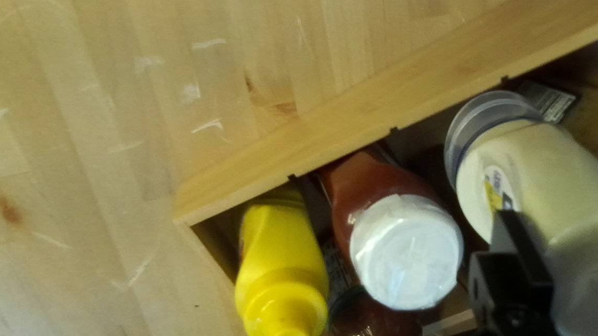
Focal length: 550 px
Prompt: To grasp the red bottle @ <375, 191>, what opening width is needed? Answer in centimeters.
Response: 5.0 centimeters

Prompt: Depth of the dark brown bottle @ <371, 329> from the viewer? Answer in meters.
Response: 0.305 meters

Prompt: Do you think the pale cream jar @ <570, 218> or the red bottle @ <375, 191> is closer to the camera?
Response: The pale cream jar

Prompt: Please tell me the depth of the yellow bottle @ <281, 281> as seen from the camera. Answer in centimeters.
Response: 26.1 centimeters

